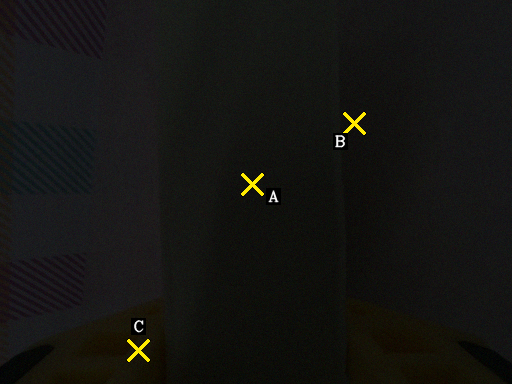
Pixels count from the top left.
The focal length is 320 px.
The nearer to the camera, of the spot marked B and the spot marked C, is the spot marked C.
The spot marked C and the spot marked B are 5 inches apart.
